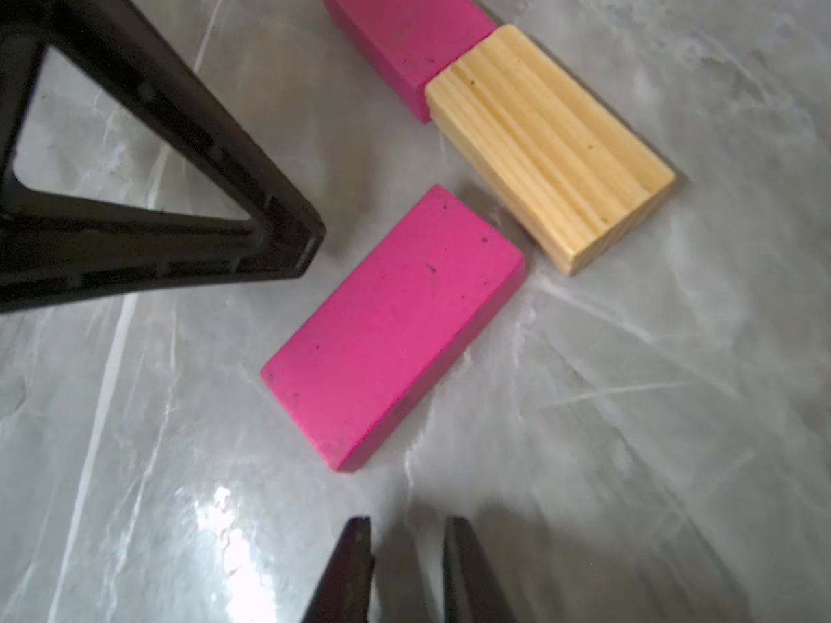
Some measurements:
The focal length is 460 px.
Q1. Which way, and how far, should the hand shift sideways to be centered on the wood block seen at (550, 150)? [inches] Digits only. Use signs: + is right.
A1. +1.3

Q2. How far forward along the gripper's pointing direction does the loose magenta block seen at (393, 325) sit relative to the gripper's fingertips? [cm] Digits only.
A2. 2.5

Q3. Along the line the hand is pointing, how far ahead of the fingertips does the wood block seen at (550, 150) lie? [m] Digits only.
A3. 0.048

